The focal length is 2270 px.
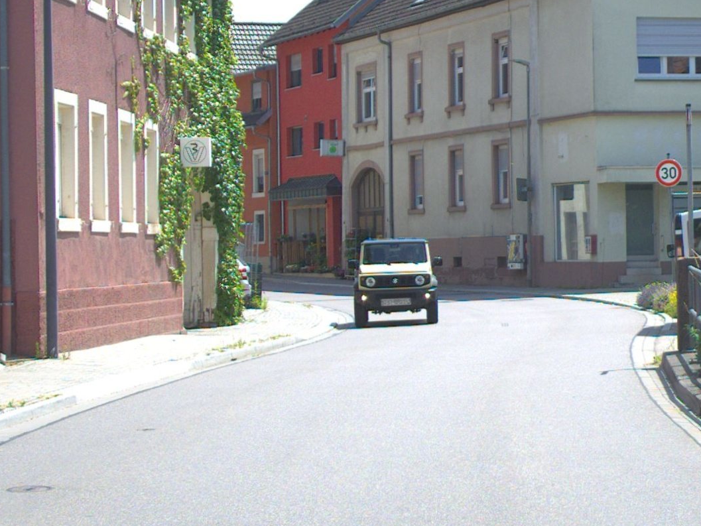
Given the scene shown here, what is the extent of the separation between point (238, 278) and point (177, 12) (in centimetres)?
739

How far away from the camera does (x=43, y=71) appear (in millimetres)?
29284

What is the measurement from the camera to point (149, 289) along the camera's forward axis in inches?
1374

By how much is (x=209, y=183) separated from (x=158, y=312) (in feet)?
14.7

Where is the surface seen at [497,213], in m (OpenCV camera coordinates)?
(4.53, -1.54, 70.14)

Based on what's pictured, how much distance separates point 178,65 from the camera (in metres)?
37.7

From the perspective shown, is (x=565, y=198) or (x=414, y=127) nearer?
(x=565, y=198)

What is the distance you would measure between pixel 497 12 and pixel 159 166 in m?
35.2

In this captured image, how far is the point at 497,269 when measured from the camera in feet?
231

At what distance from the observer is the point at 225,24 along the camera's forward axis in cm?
4190

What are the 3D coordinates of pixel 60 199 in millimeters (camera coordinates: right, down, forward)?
(-3717, -805, 29341)

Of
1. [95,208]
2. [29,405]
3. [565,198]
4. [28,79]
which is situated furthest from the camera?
[565,198]

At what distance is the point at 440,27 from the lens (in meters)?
74.3

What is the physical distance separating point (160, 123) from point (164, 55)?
1178 mm

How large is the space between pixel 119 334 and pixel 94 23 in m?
4.47

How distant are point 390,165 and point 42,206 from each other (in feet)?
167

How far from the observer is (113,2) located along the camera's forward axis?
1280 inches

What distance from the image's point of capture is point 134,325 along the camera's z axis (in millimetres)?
33722

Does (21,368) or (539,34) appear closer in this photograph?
(21,368)

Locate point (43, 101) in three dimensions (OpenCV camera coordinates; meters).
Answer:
(-3.92, -2.05, 29.29)

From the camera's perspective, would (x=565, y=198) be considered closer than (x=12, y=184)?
No

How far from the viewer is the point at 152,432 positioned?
59.5ft

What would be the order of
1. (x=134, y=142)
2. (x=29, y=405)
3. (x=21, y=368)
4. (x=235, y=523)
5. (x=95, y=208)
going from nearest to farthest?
1. (x=235, y=523)
2. (x=29, y=405)
3. (x=21, y=368)
4. (x=95, y=208)
5. (x=134, y=142)
